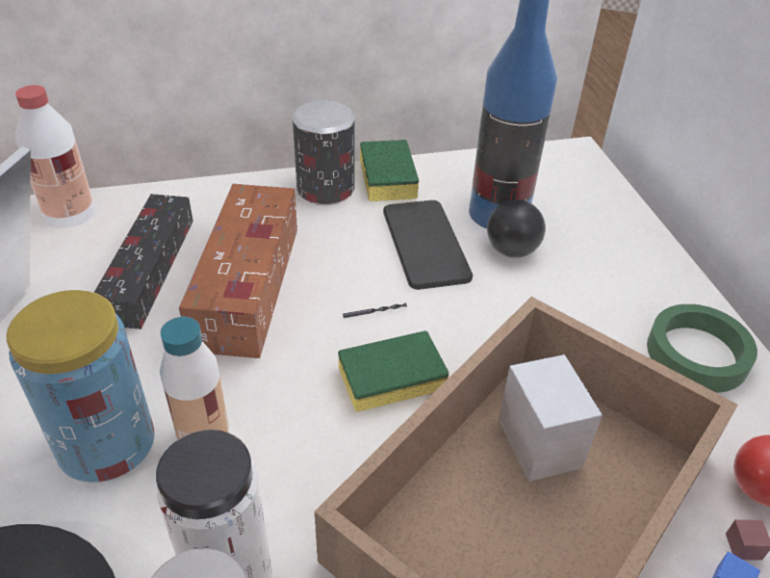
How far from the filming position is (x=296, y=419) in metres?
0.680

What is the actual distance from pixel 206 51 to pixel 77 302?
47.5cm

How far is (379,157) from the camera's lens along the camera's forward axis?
3.133 feet

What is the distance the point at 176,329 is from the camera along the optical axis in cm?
56.6

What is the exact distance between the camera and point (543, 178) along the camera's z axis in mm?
983

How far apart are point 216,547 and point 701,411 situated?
1.356 feet

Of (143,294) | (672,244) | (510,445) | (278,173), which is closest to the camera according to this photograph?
(510,445)

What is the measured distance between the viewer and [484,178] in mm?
859

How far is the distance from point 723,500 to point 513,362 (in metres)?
0.216

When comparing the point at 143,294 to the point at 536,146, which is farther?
the point at 536,146

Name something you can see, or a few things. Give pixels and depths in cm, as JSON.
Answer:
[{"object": "jar", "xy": [82, 383], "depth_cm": 54.0}, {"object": "phone", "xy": [426, 245], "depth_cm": 85.9}]

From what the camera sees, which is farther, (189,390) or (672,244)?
(672,244)

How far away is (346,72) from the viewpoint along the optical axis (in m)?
0.991

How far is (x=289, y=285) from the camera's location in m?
0.813

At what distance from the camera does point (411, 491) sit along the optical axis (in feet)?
2.047

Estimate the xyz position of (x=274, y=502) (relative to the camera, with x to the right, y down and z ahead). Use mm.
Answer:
(-92, 179, 616)

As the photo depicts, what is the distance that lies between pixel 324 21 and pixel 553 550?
684 mm

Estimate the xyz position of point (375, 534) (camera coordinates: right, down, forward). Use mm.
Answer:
(-7, 198, 594)
